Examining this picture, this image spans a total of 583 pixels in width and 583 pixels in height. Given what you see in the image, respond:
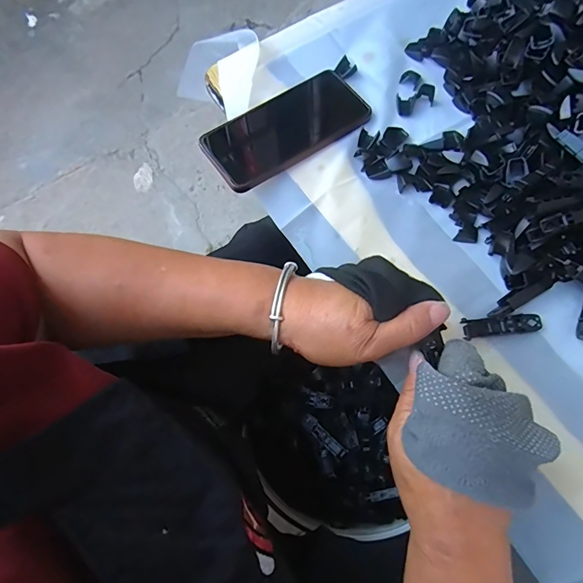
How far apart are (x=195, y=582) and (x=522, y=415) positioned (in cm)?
19.3

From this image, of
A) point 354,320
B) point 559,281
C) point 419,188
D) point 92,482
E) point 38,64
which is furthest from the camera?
point 38,64

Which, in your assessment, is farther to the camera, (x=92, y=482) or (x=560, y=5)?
(x=560, y=5)

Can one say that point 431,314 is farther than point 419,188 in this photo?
No

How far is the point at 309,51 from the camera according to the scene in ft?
1.504

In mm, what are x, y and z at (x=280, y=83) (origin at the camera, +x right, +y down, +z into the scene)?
(-12, -223, 438)

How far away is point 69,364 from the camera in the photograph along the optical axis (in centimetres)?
22.6

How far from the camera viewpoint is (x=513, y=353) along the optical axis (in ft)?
1.079

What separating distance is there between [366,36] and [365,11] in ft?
0.133

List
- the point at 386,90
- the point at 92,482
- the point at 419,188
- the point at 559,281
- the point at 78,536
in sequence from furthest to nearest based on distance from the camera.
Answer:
the point at 386,90, the point at 419,188, the point at 559,281, the point at 92,482, the point at 78,536

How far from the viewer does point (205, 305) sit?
0.268 meters

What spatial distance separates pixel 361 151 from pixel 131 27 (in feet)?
3.382

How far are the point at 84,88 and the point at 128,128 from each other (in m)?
0.167

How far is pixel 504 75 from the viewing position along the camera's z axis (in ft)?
1.344

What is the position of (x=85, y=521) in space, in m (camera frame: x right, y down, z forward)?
(-0.087, 0.098, 0.173)

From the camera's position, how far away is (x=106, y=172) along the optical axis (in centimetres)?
97.5

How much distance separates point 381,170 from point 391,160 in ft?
0.042

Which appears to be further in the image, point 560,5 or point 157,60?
point 157,60

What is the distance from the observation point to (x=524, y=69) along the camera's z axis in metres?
0.399

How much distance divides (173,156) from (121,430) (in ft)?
2.859

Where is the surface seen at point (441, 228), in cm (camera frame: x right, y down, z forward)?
(13.7, -5.8, 37.1)

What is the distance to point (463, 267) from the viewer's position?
0.358 m

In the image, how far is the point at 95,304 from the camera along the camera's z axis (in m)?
0.271
